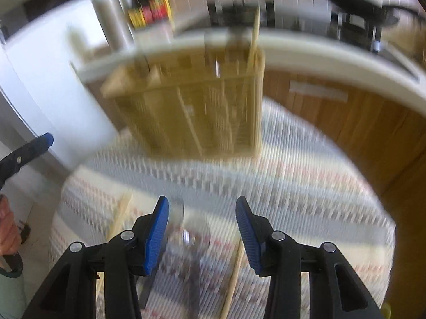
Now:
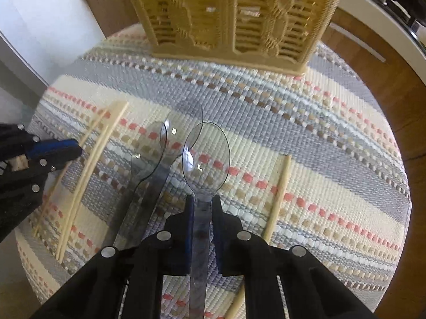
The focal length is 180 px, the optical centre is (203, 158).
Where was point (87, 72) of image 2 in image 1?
[103, 168]
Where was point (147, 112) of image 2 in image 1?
[149, 204]
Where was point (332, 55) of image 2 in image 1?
[289, 125]
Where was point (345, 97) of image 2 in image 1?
[299, 161]
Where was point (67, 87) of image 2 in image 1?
[88, 178]
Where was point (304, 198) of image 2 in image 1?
hidden
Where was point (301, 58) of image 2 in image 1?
[252, 146]
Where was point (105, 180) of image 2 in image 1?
hidden
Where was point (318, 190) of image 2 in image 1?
hidden
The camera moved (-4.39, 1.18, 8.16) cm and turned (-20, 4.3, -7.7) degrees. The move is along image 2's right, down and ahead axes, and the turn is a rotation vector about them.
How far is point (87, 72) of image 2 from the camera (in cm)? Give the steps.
Match in image 1: (103, 168)
Lens distortion: too large to triangulate
Depth by eye ≈ 19.6 cm
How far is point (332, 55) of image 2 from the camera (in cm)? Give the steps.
Match in image 1: (289, 125)
Lens distortion: too large to triangulate
Depth by eye ≈ 17.3 cm
